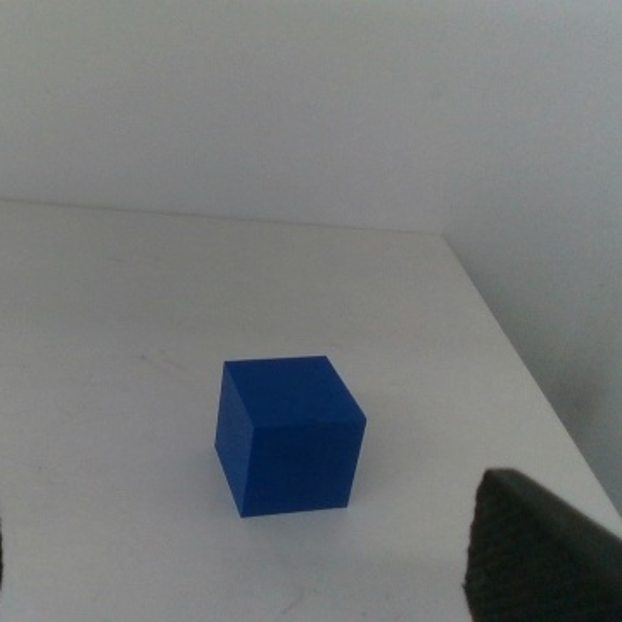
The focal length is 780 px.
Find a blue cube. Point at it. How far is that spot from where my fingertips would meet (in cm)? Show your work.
Where the fingertips would meet: at (242, 517), depth: about 11.9 cm
Blue cube: at (289, 434), depth: about 32.6 cm
Forward = object depth - fingertip depth = 32.6 - 11.9 = 20.7 cm
Right of the fingertips: about 3.1 cm
Down from the fingertips: about 2.1 cm
Distance = sqrt(forward^2 + right^2 + down^2) = sqrt(20.7^2 + 3.1^2 + 2.1^2) = 21.0 cm
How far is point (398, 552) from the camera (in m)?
0.34
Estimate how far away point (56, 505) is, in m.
0.34
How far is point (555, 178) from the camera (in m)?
0.64
